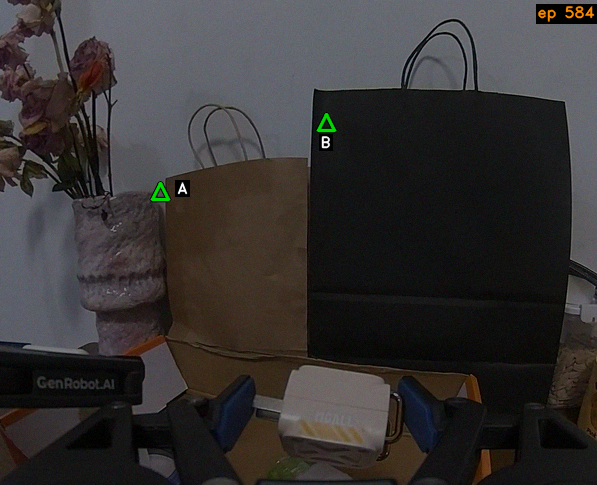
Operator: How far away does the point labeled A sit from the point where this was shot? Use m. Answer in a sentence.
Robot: The distance from the camera to the point labeled A comes out to 0.515 meters.
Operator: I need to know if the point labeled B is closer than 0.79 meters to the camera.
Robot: yes
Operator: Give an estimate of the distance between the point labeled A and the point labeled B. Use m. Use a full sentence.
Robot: Measured in 3D, the distance from the point labeled A to the point labeled B is 0.298 meters.
